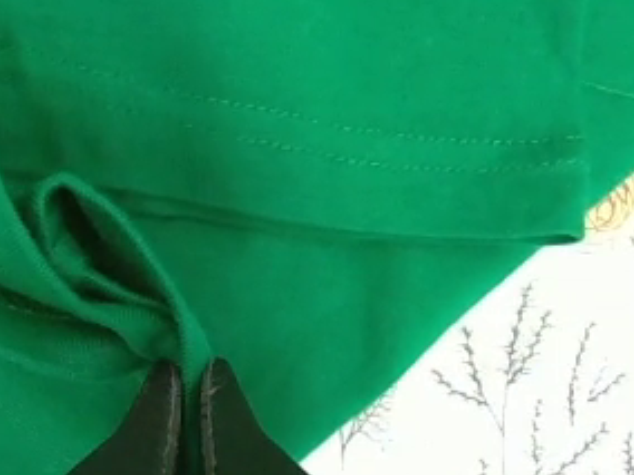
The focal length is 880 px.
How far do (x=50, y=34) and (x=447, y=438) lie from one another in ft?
0.425

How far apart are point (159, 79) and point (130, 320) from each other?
52 mm

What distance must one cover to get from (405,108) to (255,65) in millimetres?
33

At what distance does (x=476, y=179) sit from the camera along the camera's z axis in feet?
0.623

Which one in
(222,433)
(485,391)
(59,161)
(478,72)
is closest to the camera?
(222,433)

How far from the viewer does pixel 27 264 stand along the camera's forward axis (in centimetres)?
14.2

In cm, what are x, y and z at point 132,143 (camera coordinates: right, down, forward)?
(-3.7, -1.9, 17.2)

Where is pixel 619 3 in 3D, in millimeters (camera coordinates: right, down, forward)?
(63, -50, 197)

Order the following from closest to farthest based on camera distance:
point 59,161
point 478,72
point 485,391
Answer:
point 59,161, point 478,72, point 485,391

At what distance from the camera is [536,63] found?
0.631ft

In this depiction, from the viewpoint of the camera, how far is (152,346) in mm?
148

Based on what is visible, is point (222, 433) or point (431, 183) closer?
point (222, 433)

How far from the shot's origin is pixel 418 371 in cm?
20.9

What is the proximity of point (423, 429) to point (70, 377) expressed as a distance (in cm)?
9.3

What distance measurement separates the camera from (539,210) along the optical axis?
189mm

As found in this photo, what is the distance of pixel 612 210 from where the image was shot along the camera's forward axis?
21.4cm

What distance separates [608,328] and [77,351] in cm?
13.0

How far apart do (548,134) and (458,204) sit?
0.080 ft

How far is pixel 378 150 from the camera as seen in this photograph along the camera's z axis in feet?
0.609

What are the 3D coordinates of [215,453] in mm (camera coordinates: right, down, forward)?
(-12, 25, 99)

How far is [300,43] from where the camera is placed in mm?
178

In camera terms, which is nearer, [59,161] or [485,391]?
[59,161]
